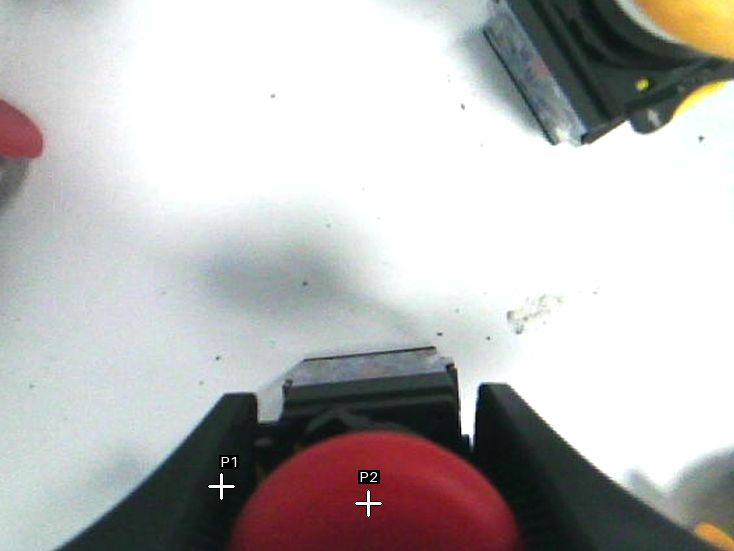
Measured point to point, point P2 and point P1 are 2.0 centimeters apart.
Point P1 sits 8.6 centimeters from the camera.
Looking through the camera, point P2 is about 7.9 centimeters away.
